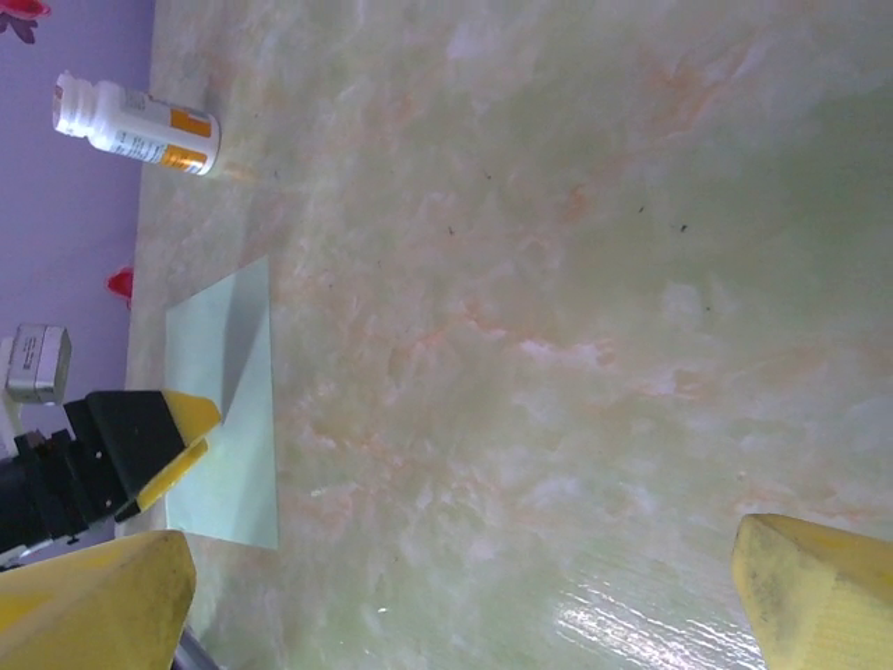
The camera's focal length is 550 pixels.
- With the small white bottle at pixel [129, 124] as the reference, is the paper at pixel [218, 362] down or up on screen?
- Down.
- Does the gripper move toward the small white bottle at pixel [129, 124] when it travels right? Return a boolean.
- False
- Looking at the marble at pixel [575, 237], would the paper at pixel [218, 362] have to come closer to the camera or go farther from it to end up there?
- Closer.
